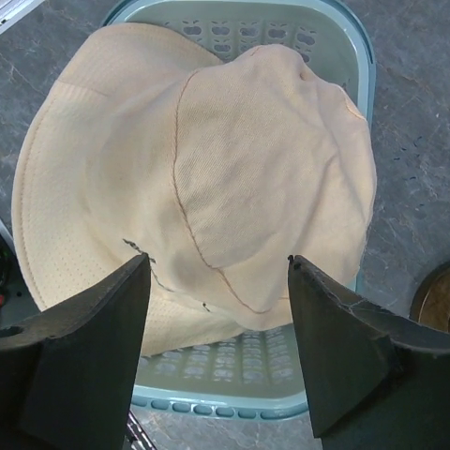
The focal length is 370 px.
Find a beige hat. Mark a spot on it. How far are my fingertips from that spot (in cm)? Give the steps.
Where the fingertips would meet: pixel (218, 267), depth ≈ 14.9 cm
Beige hat: pixel (216, 168), depth ≈ 15.8 cm
Ahead = object depth - fingertip depth = 15.8 - 14.9 = 0.9 cm
Right of the fingertips ≈ -0.1 cm
Down from the fingertips ≈ -4.2 cm
Total distance = √(ahead² + right² + down²) = √(0.9² + (-0.1)² + (-4.2)²) = 4.3 cm
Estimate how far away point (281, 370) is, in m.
0.276
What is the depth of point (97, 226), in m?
0.201
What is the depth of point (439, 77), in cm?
41.1
